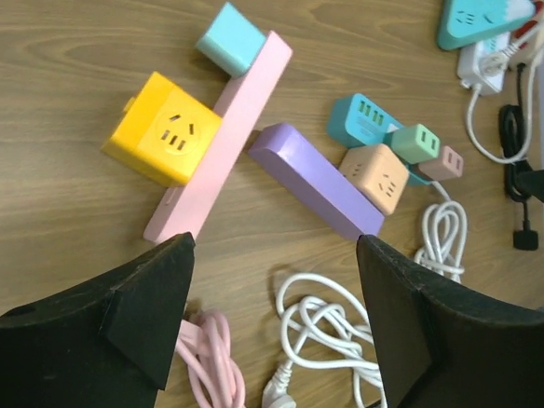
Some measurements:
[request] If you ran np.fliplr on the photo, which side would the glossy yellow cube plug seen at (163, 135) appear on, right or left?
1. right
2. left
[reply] 1
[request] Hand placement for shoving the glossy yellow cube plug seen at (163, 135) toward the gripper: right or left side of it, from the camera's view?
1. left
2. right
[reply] 1
